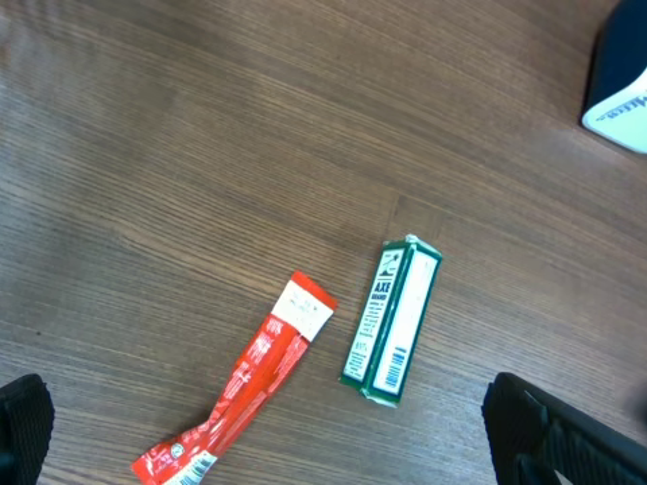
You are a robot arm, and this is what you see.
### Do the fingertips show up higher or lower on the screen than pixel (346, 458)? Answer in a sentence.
In the frame, the fingertips appear higher than pixel (346, 458).

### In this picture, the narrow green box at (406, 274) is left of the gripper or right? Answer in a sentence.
The narrow green box at (406, 274) is positioned to the gripper's right.

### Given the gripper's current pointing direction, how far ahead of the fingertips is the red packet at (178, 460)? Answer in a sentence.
Looking down the gripper's axis, the fingertips are behind the red packet at (178, 460) by 91 millimetres.

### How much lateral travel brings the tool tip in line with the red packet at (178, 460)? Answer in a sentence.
The side offset from the fingertips to the red packet at (178, 460) works out to 50 millimetres to the left.

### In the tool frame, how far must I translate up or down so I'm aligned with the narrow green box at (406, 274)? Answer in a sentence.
The gripper's vertical error to the narrow green box at (406, 274), expressed in its own frame, is 60 millimetres down.

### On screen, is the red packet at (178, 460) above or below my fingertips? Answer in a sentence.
In the image, the red packet at (178, 460) is below the fingertips.

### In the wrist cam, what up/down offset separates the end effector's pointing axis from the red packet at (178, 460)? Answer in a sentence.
To bring the jaws onto the red packet at (178, 460) vertically in the wrist view, the gripper should travel 139 millimetres down.

